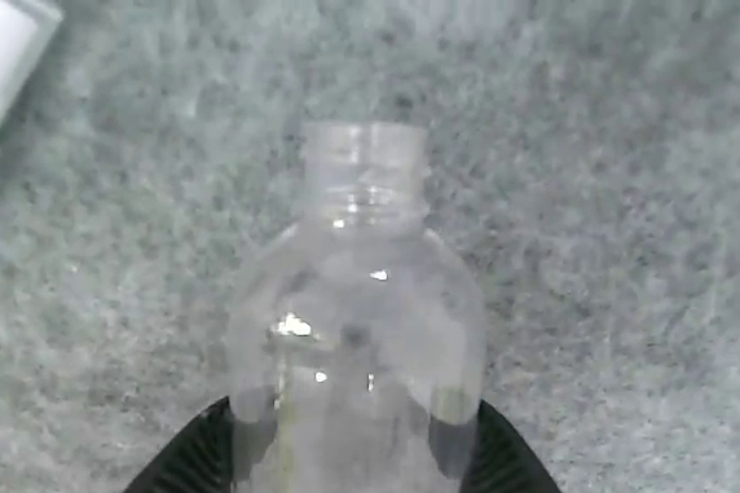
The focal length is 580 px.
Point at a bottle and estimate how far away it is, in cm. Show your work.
Pixel: (356, 335)
Edges: (228, 372), (481, 372)
Span in pixels = 481 - 228 = 253 px
True span ~ 5.3 cm
Distance from the camera = focal length * true span / span in pixels = 580 * 5.3 / 253 = 12.2 cm
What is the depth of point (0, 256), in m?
0.114
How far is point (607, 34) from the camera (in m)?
0.108
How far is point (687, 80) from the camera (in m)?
0.112
